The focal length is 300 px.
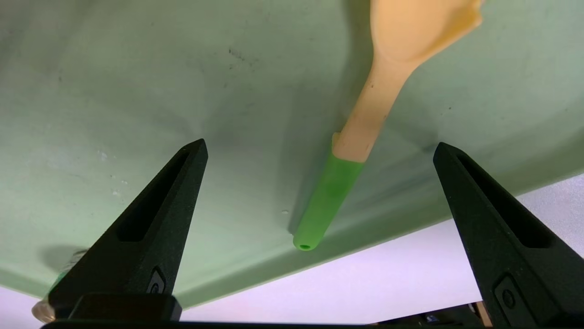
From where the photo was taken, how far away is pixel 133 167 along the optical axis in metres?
0.144

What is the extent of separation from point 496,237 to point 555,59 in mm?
64

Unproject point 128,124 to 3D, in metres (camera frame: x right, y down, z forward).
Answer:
(-0.071, -0.018, 0.125)

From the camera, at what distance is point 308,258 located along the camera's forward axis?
17.8 cm

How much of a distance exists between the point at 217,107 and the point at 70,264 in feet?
0.592

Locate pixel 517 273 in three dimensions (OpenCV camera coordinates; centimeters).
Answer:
(5.3, 2.5, 7.0)

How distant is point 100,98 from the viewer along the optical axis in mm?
117

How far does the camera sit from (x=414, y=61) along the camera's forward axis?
0.286 feet

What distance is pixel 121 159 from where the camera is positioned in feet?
0.460

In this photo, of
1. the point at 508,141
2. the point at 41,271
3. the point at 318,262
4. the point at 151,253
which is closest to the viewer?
the point at 151,253

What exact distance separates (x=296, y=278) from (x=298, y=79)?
160 mm

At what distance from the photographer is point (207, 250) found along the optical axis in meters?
0.194

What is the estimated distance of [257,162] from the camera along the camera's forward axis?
0.135 m

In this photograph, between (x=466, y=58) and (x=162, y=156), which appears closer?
(x=466, y=58)

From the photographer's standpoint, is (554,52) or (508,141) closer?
(554,52)

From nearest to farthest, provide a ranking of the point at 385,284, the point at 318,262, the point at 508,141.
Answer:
the point at 508,141
the point at 318,262
the point at 385,284

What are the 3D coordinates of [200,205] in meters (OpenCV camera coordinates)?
(-0.051, 0.021, 0.161)

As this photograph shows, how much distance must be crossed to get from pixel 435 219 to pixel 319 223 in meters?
0.055

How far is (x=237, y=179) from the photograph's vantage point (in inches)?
5.68

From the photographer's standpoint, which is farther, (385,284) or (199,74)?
(385,284)

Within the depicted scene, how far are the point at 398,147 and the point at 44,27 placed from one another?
0.136 metres

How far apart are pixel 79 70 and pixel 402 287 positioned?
22.9cm

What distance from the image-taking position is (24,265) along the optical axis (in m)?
0.230
